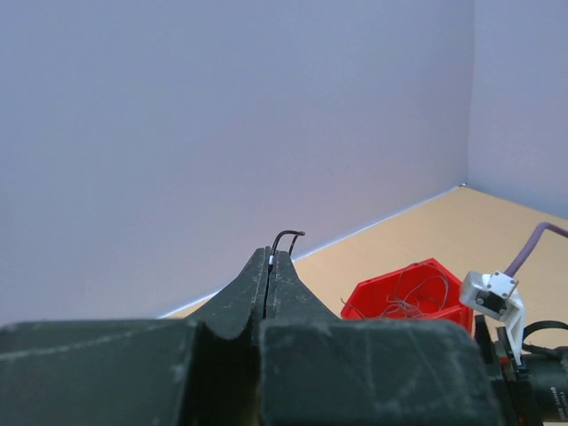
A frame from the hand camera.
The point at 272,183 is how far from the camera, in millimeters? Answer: 708mm.
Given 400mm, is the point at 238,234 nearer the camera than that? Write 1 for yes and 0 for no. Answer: 0
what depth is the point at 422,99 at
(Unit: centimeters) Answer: 79.3cm.
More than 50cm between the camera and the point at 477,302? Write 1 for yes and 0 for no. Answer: 0
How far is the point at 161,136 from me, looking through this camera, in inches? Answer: 22.8in.
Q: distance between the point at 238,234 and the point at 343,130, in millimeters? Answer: 310mm.
